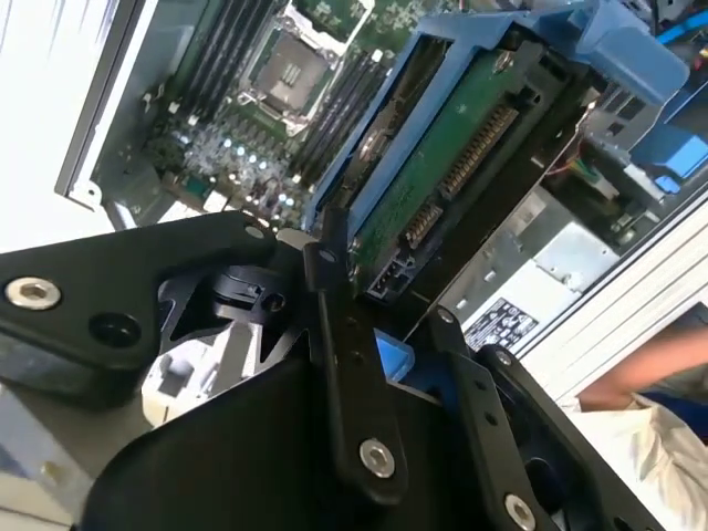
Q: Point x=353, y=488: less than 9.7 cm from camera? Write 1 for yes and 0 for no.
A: 1
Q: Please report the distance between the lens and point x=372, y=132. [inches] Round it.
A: About 7 in.
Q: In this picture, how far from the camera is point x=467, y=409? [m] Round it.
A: About 0.09 m.
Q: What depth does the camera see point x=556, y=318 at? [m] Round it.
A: About 0.40 m.
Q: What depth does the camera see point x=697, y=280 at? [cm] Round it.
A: About 60 cm.
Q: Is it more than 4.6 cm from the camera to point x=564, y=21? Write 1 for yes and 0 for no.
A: 1
